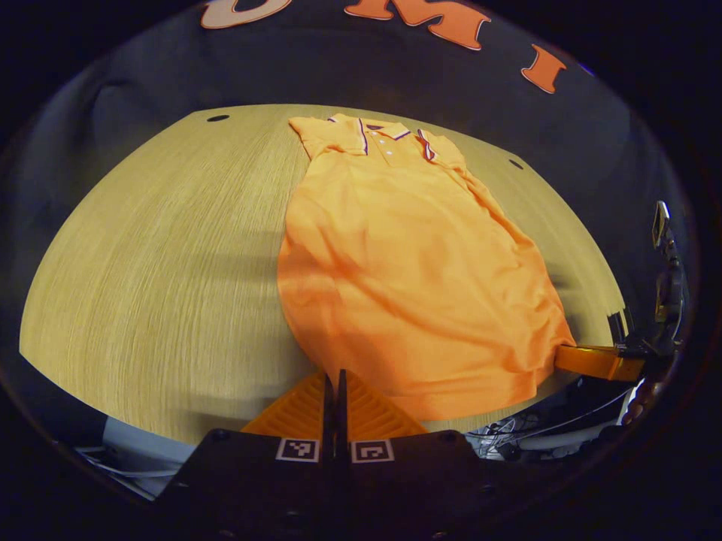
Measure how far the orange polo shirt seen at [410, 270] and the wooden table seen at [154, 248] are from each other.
254 mm
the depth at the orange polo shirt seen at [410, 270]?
212 mm
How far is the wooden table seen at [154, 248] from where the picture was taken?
174 mm
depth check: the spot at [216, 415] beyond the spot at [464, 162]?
No
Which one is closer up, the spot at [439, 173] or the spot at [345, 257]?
The spot at [345, 257]
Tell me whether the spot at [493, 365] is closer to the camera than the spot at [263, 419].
No
